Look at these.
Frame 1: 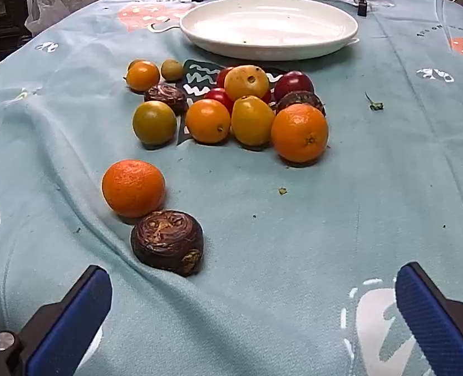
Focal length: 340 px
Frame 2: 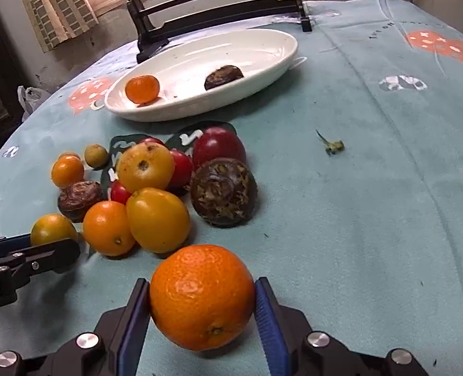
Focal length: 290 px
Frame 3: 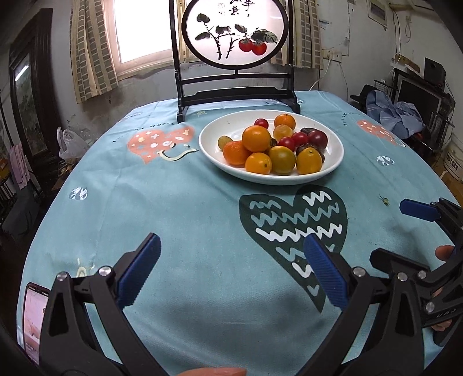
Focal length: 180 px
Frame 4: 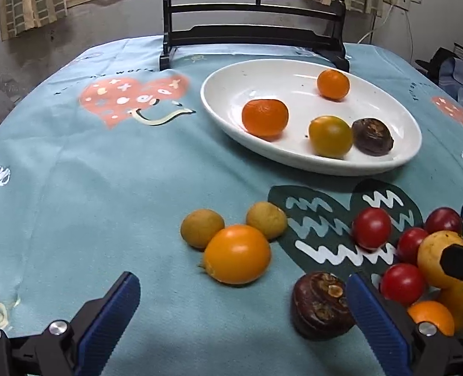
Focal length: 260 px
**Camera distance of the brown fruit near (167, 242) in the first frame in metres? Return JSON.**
{"answer_m": 0.190}

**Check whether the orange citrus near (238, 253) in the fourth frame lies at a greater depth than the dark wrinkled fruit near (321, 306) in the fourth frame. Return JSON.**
{"answer": true}

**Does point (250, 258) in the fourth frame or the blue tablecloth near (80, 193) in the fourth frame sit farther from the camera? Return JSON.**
{"answer": "blue tablecloth near (80, 193) in the fourth frame"}

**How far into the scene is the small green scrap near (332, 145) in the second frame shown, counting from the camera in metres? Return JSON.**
{"answer_m": 0.202}

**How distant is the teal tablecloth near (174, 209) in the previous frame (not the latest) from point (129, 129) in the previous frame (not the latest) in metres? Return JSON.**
{"answer_m": 0.345}

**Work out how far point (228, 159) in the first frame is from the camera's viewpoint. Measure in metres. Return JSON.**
{"answer_m": 0.273}

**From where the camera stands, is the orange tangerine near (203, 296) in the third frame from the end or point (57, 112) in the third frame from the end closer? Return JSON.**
{"answer": "orange tangerine near (203, 296) in the third frame from the end"}

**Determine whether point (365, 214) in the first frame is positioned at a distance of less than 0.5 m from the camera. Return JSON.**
{"answer": true}

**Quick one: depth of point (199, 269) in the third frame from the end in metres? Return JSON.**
{"answer_m": 0.107}

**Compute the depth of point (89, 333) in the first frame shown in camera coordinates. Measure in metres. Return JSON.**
{"answer_m": 0.091}

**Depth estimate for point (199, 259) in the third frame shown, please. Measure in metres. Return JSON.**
{"answer_m": 0.168}

